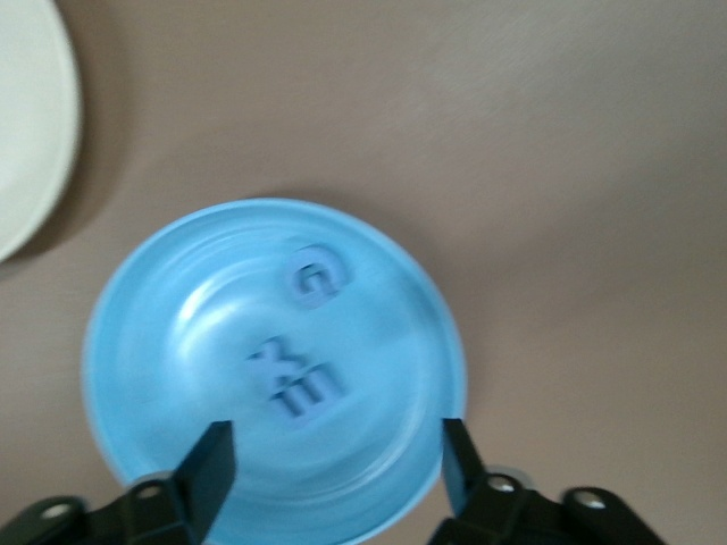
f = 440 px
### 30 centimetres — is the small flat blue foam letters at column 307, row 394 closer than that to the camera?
Yes.

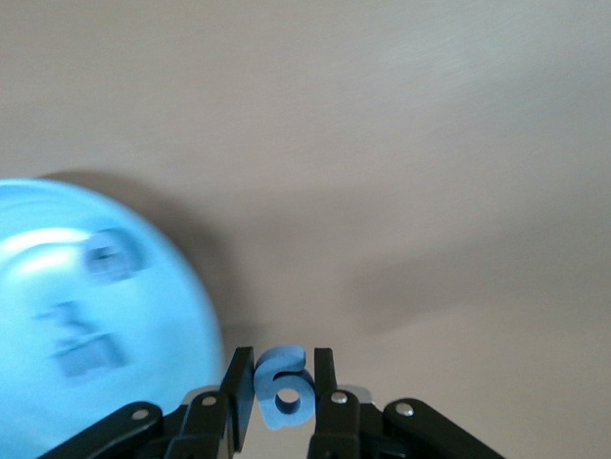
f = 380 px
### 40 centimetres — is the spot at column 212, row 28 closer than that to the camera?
Yes.

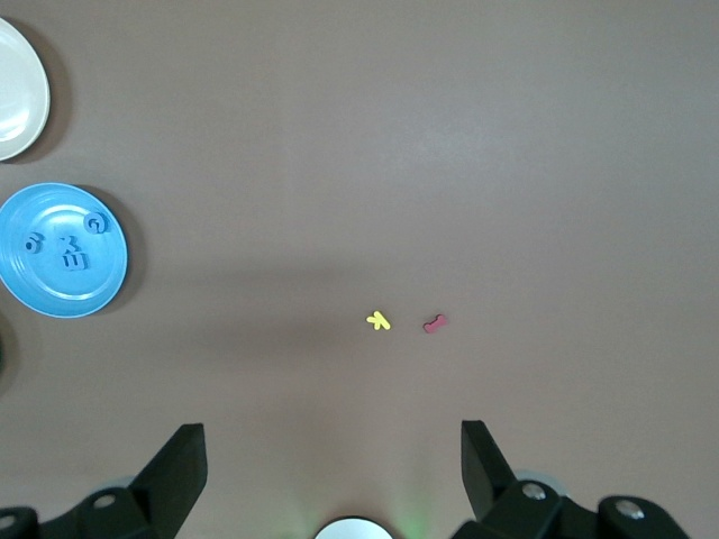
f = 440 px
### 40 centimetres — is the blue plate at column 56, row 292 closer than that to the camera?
No.

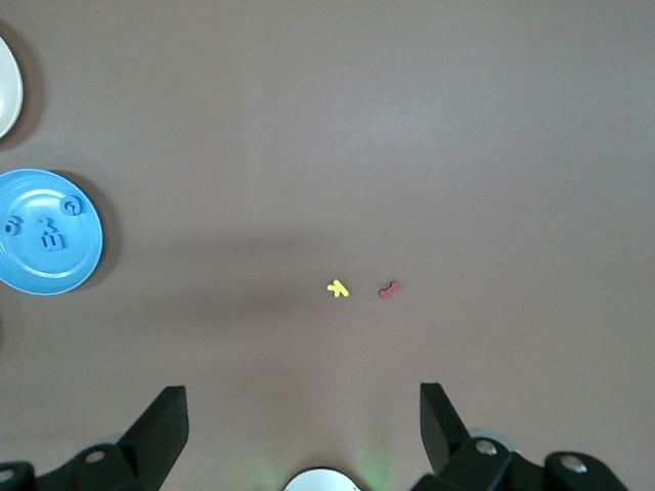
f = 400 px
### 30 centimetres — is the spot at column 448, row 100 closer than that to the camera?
No.

